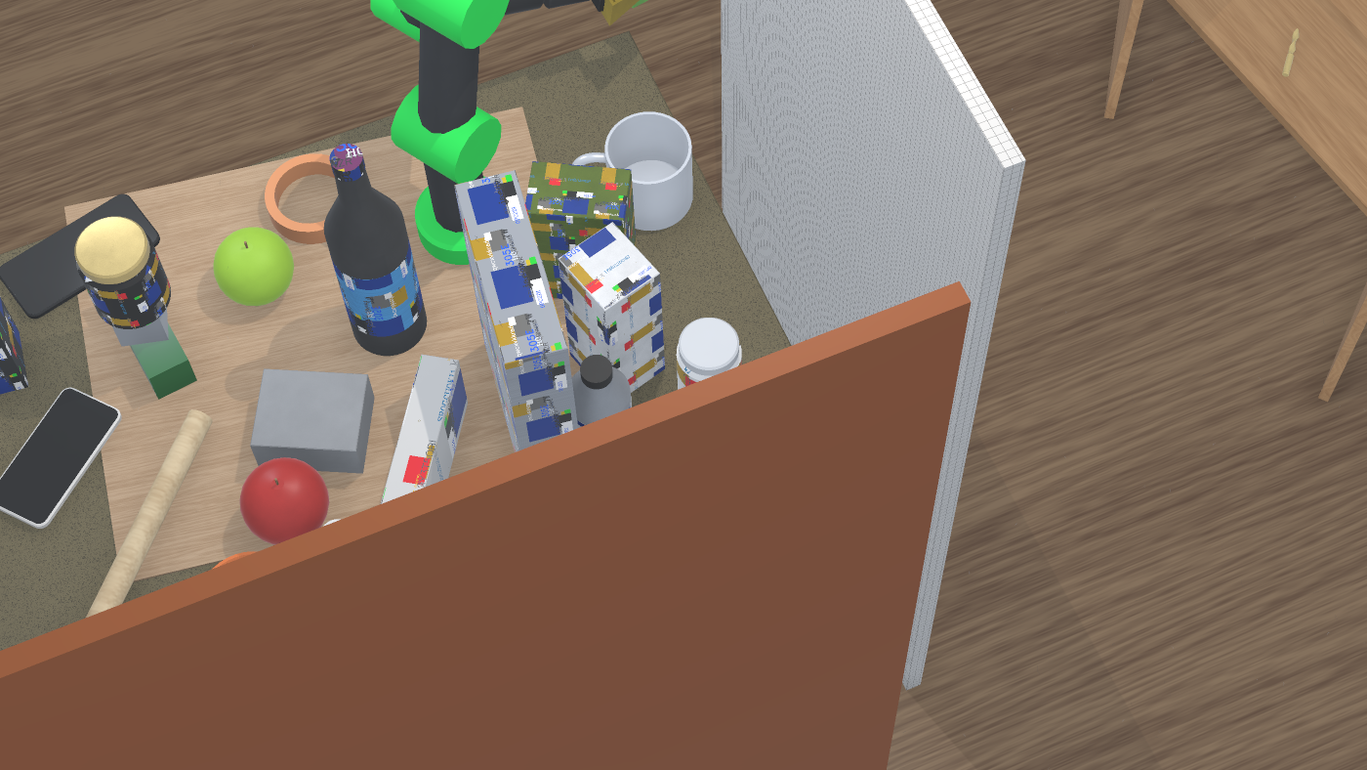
Input: What's the camera's distance to the spot at (x=19, y=283)? Use a full sentence.
Output: The spot at (x=19, y=283) lies at roughly 237 centimetres from the camera.
Input: What's the camera's distance to the mug seen at (x=651, y=166)? Use a full sentence.
Output: The mug seen at (x=651, y=166) lies at roughly 243 centimetres from the camera.
Input: What's the camera's distance to the box seen at (x=428, y=428)? Use a full sentence.
Output: The box seen at (x=428, y=428) lies at roughly 219 centimetres from the camera.
